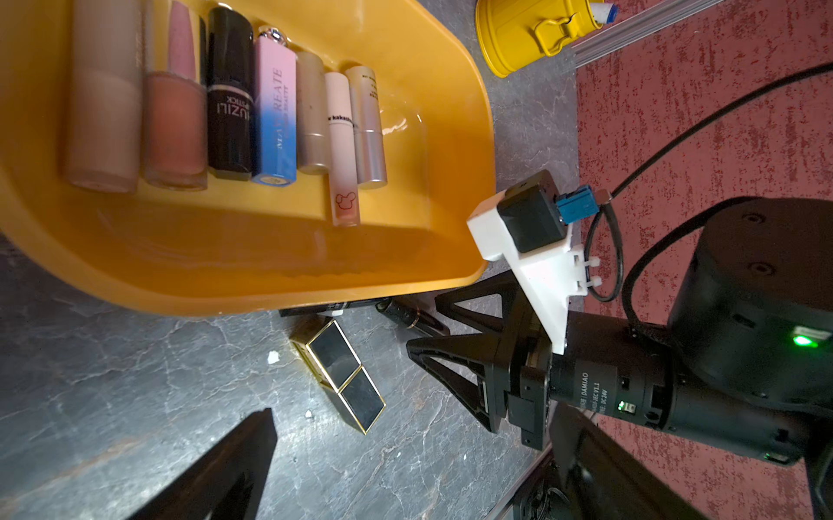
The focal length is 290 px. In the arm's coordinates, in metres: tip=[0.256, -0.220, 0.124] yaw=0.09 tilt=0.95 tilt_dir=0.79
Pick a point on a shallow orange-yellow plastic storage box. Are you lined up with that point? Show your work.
Shallow orange-yellow plastic storage box: at (241, 246)
Going straight down, the gripper lands at: (273, 361)
Gap right in the image ≈ -0.021 m
Gap up in the image ≈ 0.062 m
Image right, in the arm's axes = (cos(yaw), sin(yaw)) = (cos(0.09), sin(0.09)) = (0.996, 0.090)
Image up, in the arm's axes = (-sin(yaw), cos(yaw)) = (-0.090, 0.996)
Move = gap right × image right + gap up × image up = -0.021 × (0.996, 0.090) + 0.062 × (-0.090, 0.996) = (-0.026, 0.060) m
New position = tip + move = (0.256, -0.220) + (-0.026, 0.060) = (0.230, -0.160) m
Distance to move = √((-0.026)² + 0.060²) = 0.065 m
Lined up (within 0.02 m)? 0.065 ≥ 0.02, so no
